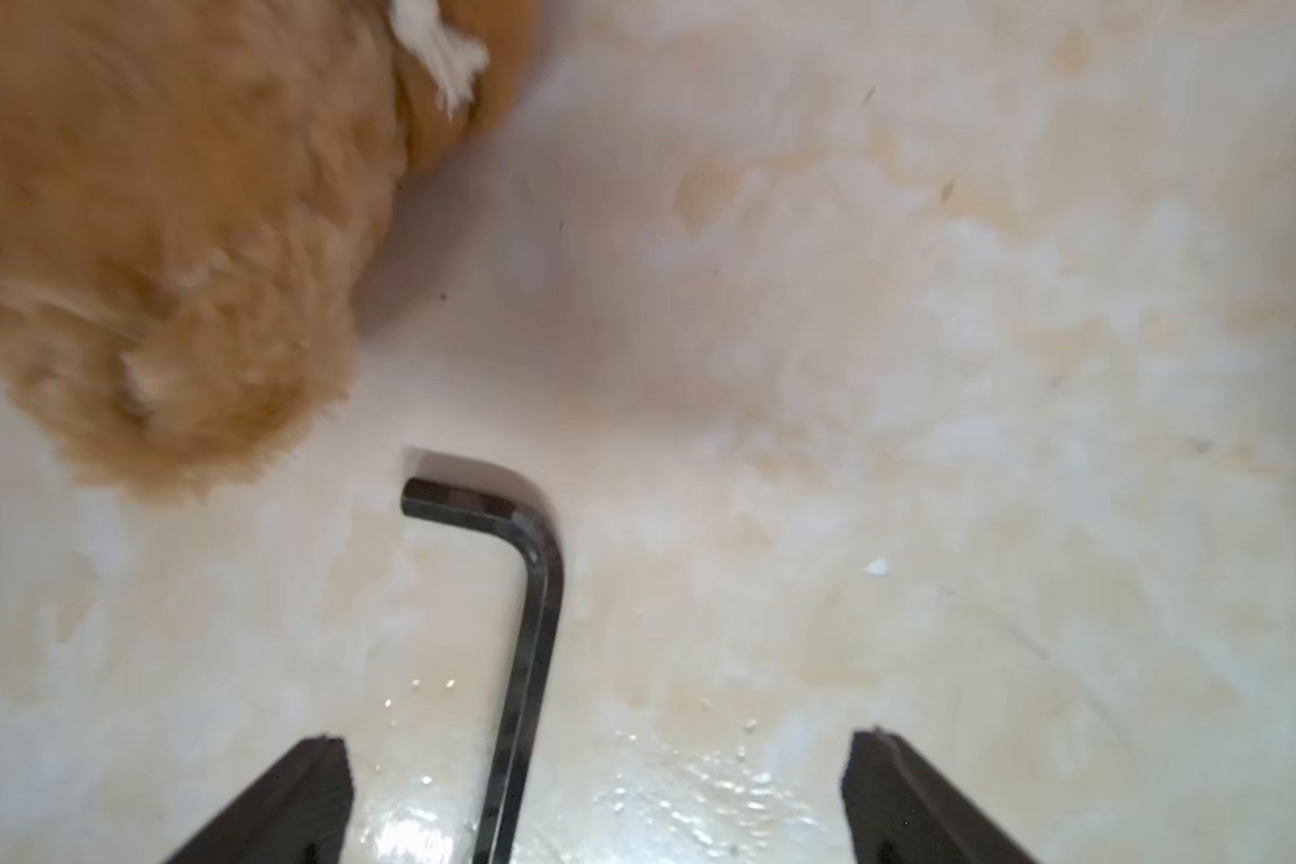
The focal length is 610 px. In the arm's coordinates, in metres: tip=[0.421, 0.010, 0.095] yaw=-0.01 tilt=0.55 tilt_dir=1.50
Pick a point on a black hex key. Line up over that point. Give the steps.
Black hex key: at (529, 629)
Spot straight below the gripper: (583, 636)
Offset right in the picture ≈ -0.015 m
Offset up in the picture ≈ 0.003 m
Picture right, in the arm's axes = (cos(yaw), sin(yaw)) = (cos(-0.01), sin(-0.01)) = (1.000, -0.010)
Picture up, in the arm's axes = (-sin(yaw), cos(yaw)) = (0.010, 1.000)
Move = offset right × picture right + offset up × picture up = -0.015 × (1.000, -0.010) + 0.003 × (0.010, 1.000) = (-0.015, 0.003) m
Target = tip + move = (0.421, 0.010) + (-0.015, 0.003) = (0.406, 0.013) m
Distance to move = √((-0.015)² + 0.003²) = 0.015 m
Lined up already (within 0.02 m)? 0.015 < 0.02, so yes
